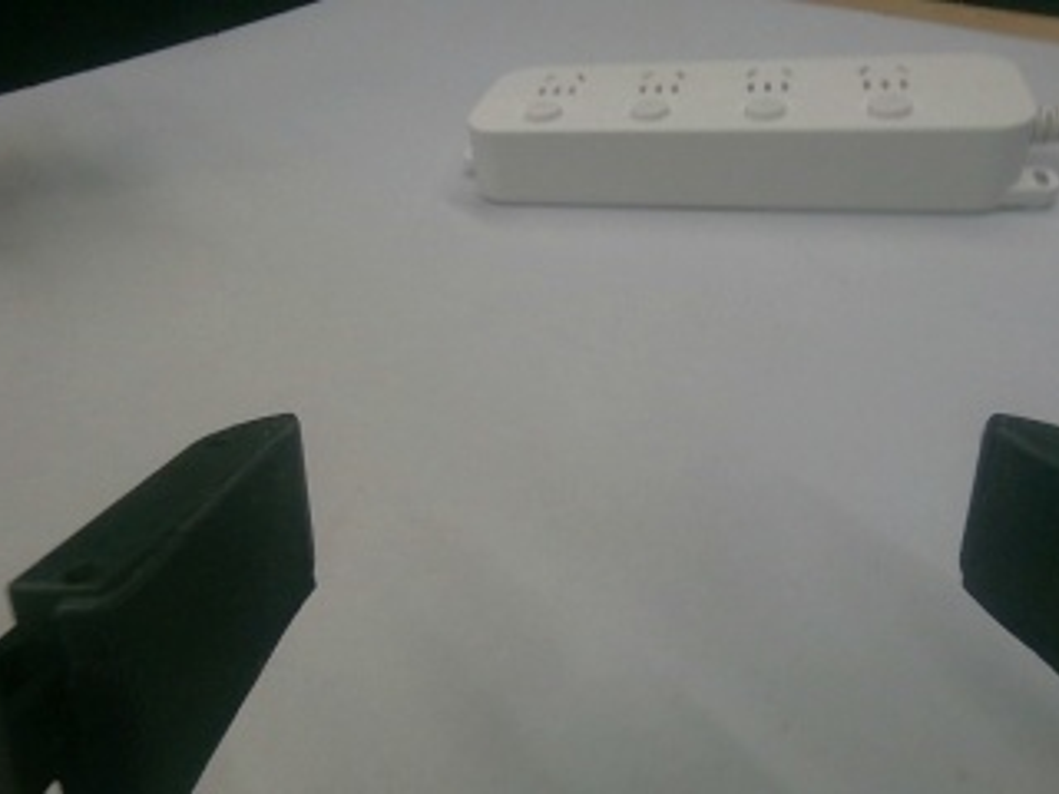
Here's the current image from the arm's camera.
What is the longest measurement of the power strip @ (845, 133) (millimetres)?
193 millimeters
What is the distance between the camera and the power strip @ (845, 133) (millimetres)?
242 millimeters
